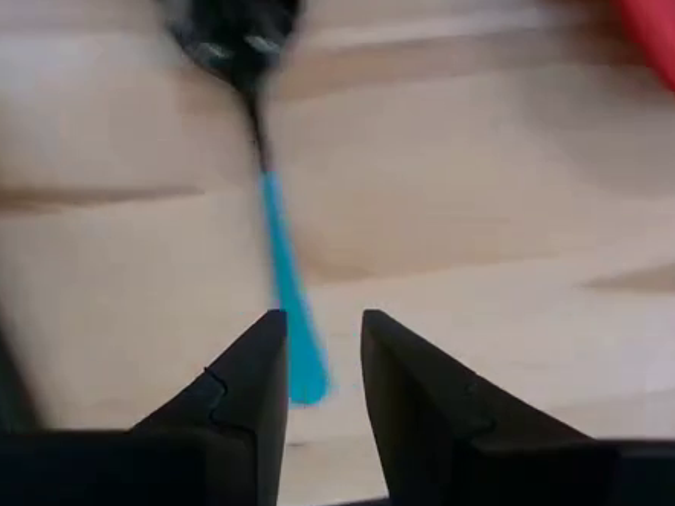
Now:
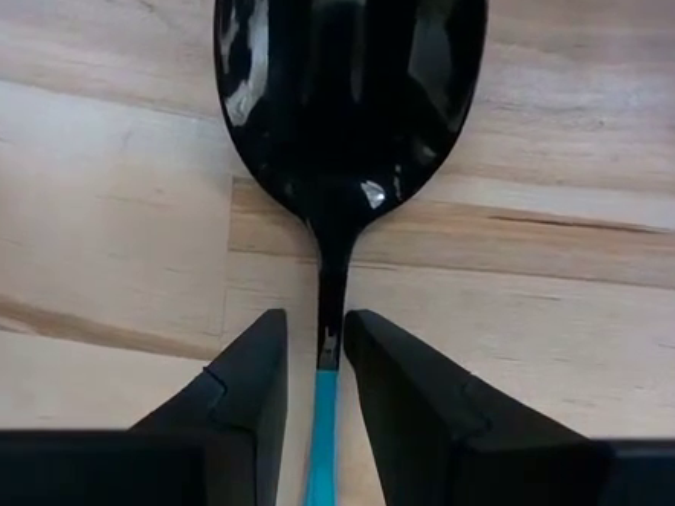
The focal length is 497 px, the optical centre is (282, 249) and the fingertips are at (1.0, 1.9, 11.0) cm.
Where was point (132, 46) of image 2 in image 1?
out of view
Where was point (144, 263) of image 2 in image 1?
[133, 138]
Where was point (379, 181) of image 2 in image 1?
[265, 38]
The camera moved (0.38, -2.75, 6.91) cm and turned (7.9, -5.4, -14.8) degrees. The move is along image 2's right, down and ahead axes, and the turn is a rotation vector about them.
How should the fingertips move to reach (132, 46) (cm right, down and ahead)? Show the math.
Match in image 1: out of view, so can't triangulate
Depth by eye ≈ 9.2 cm
Right of the camera = (x − centre x) × depth ÷ focal length = (132 − 282) × 9.2 ÷ 497 = -2.8 cm
Down from the camera = (y − centre y) × depth ÷ focal length = (46 − 249) × 9.2 ÷ 497 = -3.8 cm
From the fingertips = (right, down, depth) − fingertips = (-2.8, -3.8, 9.2) − (1.0, 1.9, 11.0) = (-3.8, -5.7, -1.8) cm
Between the fingers? no
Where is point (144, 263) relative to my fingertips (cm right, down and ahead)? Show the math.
Match in image 1: (133, 138)
Lens distortion: small
With the camera's turn undone = (133, 138) rotated by (-7.9, 5.4, 14.8) degrees = (208, 182)
Disparity in y = 182 − 263 = -81 px
Pixels from centre = 182 − 249 = -67 px
Depth = (focal length × move down − pixels from centre × move ahead) ÷ disparity = (497 × (-2.75) − (-67) × 6.91) ÷ (-81) = (-1366.75 − (-462.97)) ÷ (-81) = -903.78 ÷ (-81) = 11.2 cm
Right of the camera = (x − centre x) × depth ÷ focal length = (144 − 282) × 11.2 ÷ 497 = -3.1 cm
Down from the camera = (y − centre y) × depth ÷ focal length = (263 − 249) × 11.2 ÷ 497 = 0.3 cm
From the fingertips = (right, down, depth) − fingertips = (-3.1, 0.3, 11.2) − (1.0, 1.9, 11.0) = (-4.1, -1.6, 0.2) cm
Between the fingers? maybe
